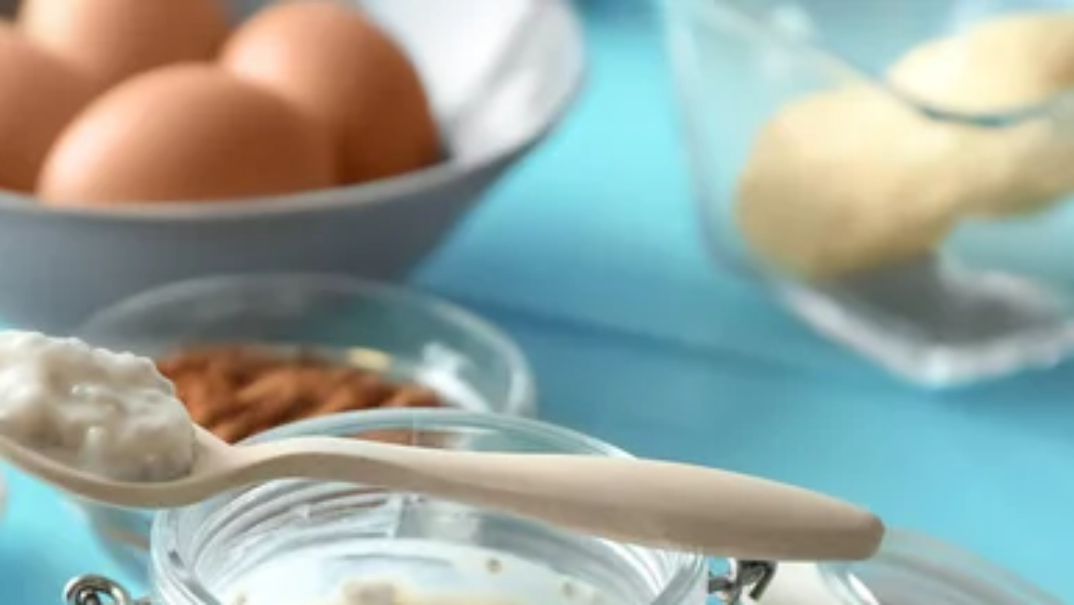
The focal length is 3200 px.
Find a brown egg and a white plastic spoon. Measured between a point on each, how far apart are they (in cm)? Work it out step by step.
Brown egg: pixel (185, 143), depth ≈ 62.8 cm
White plastic spoon: pixel (478, 480), depth ≈ 43.7 cm
Gap in the image plane ≈ 9.1 cm
Depth gap = 62.8 - 43.7 = 19.1 cm
Total distance = √(gap in the image plane² + depth gap²) = √(9.1² + 19.1²) = 21.2 cm
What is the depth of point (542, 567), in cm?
49.8
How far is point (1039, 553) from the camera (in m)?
0.61
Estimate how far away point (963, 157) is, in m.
0.65
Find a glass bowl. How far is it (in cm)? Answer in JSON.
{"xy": [311, 330], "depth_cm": 64.7}
